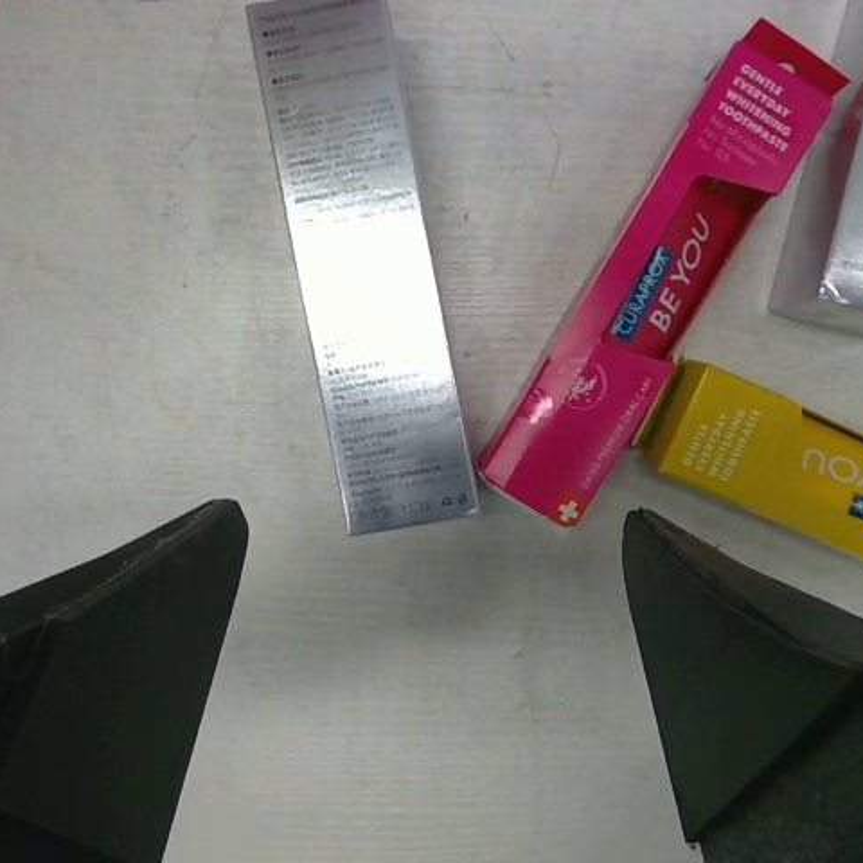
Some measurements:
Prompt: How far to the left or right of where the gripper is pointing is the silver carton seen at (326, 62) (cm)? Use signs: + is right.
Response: -3.6

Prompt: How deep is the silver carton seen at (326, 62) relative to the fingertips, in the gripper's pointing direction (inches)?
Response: 5.7

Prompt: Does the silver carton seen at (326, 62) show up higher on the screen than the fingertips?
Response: yes

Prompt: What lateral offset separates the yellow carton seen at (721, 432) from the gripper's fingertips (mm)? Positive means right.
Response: 90

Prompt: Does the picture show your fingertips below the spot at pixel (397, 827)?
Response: no

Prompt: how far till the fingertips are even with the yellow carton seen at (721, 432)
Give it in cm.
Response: 6.5

